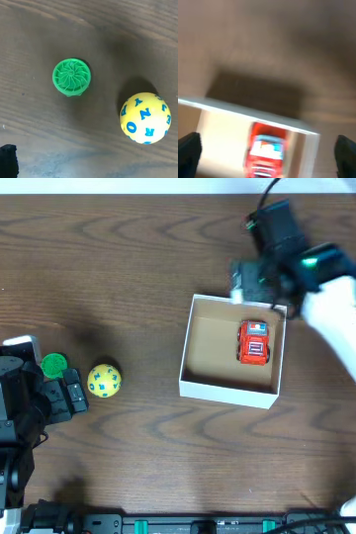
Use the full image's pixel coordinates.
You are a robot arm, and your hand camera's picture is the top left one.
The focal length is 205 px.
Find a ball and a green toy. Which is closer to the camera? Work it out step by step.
Ball: pixel (145, 117), depth ≈ 23.9 cm
Green toy: pixel (72, 77), depth ≈ 27.8 cm
Compare the depths: 23.9 < 27.8
Closer to the camera: ball
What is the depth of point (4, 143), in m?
0.27
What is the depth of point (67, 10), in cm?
33.1
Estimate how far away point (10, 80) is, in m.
0.29
